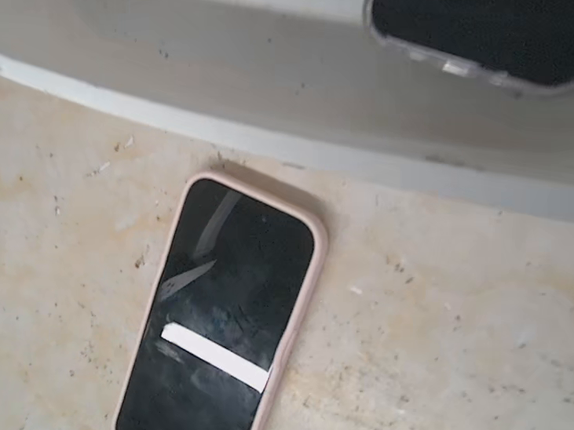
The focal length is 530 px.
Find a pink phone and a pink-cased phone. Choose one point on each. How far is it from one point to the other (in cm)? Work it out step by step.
Pink phone: at (237, 277), depth ≈ 24.8 cm
Pink-cased phone: at (274, 202), depth ≈ 23.8 cm
Difference across the image ≈ 3.7 cm
Depth difference = 24.8 − 23.8 = 1.0 cm
Total distance = √(difference across the image² + depth difference²) = √(3.7² + 1.0²) = 3.8 cm
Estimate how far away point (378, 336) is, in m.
0.224
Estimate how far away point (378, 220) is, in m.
0.223
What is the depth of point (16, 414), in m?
0.332
